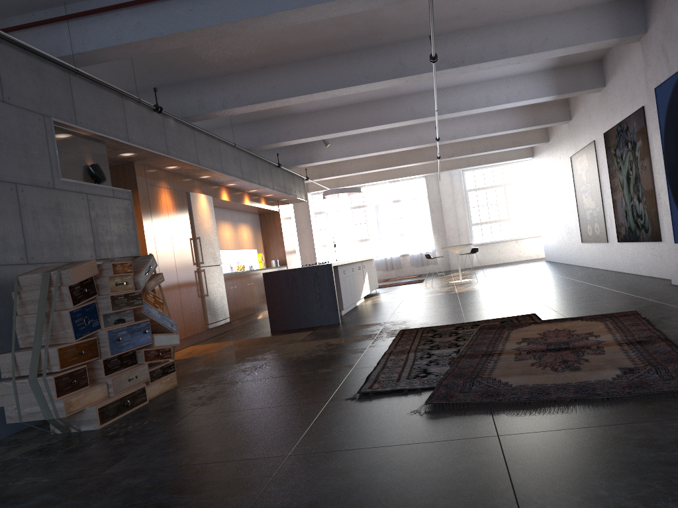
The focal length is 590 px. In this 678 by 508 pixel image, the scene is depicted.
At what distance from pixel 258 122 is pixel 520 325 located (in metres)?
7.46

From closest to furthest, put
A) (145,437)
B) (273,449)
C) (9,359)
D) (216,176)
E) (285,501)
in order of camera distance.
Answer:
(285,501) < (273,449) < (145,437) < (9,359) < (216,176)

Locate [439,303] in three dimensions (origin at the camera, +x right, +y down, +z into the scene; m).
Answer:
(1.31, 0.64, 10.13)

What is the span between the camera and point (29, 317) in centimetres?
444

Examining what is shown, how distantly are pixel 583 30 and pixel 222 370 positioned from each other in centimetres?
655

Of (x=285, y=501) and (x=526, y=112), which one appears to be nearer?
(x=285, y=501)

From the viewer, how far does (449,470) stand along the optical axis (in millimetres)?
2604

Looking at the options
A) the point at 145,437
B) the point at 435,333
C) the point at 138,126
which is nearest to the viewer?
the point at 145,437

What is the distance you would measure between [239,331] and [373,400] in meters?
6.67

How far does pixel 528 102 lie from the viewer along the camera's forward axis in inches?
441

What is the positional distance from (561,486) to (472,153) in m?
15.3

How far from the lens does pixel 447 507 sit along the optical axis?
225 cm

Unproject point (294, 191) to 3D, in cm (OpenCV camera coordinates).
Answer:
(-176, -190, 1477)

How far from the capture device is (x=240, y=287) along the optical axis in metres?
11.4

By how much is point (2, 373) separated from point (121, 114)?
144 inches

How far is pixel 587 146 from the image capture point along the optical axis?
41.2 feet

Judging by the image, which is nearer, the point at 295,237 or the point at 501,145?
the point at 501,145

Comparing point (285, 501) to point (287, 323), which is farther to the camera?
point (287, 323)

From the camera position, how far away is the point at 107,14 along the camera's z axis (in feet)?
19.5

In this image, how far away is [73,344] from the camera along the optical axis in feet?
14.4

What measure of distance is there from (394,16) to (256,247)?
815 centimetres

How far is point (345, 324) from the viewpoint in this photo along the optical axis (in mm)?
8999

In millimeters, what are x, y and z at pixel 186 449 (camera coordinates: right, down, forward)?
(-1061, 1093, 3505)
